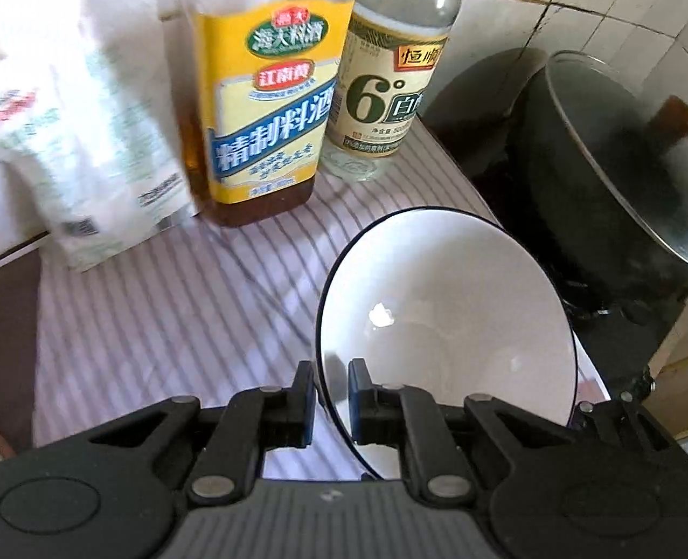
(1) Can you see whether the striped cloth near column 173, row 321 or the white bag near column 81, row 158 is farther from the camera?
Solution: striped cloth
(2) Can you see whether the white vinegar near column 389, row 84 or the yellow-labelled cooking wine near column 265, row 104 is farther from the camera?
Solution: white vinegar
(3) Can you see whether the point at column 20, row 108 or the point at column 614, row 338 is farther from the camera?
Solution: point at column 614, row 338
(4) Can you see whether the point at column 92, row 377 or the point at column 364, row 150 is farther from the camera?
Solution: point at column 364, row 150
